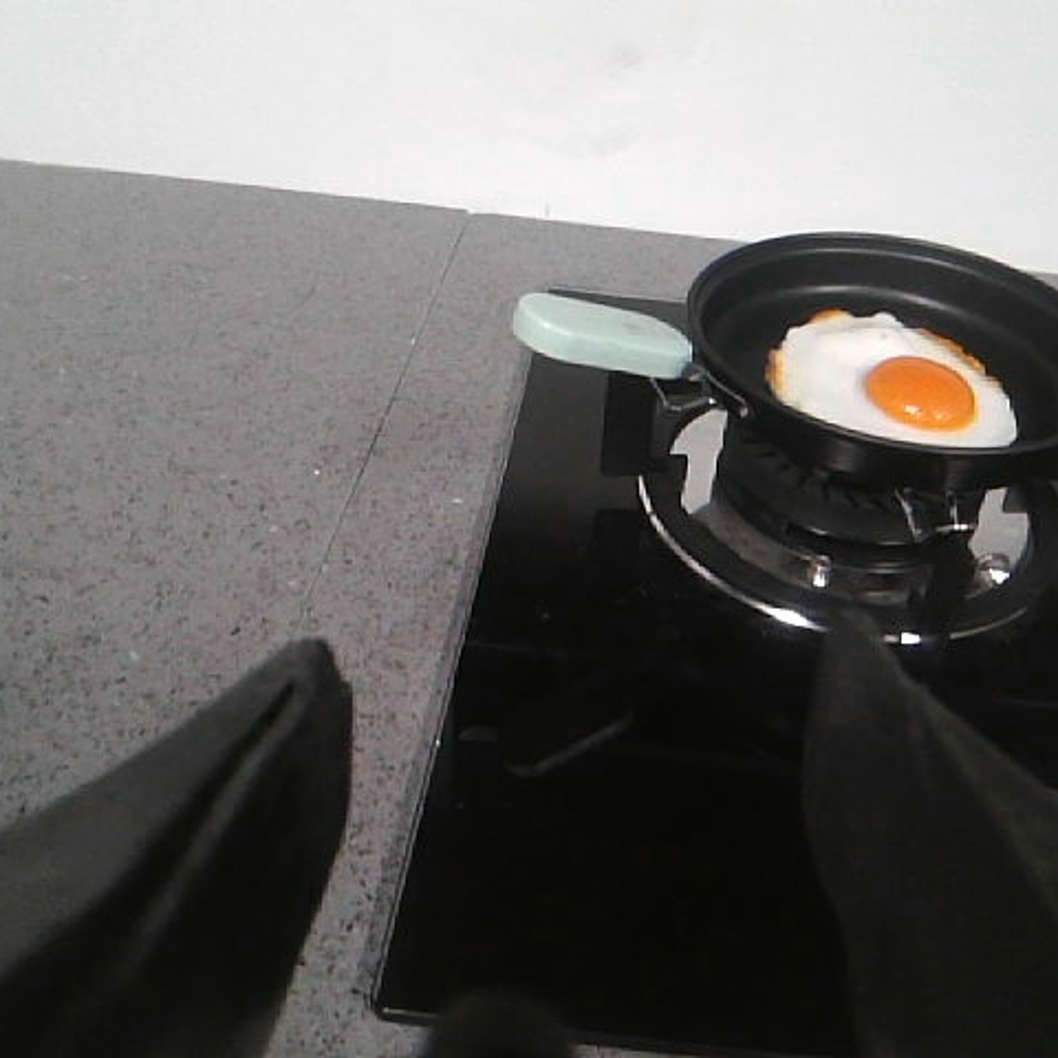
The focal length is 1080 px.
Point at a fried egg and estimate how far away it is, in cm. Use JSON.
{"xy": [876, 375], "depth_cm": 41.0}
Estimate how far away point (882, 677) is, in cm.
10.7
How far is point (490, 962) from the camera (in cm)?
29.3
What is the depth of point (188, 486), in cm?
45.0
